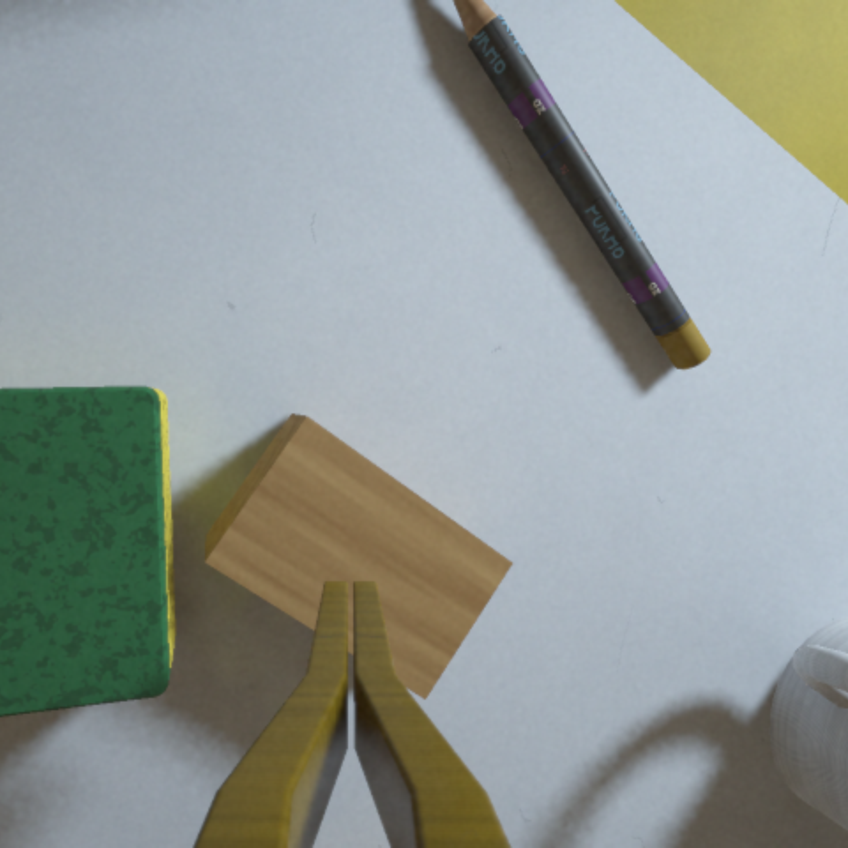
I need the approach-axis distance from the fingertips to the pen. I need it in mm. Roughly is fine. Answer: 82 millimetres
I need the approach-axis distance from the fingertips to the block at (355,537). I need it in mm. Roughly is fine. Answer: 23 millimetres
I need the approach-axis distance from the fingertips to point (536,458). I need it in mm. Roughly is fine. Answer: 67 millimetres
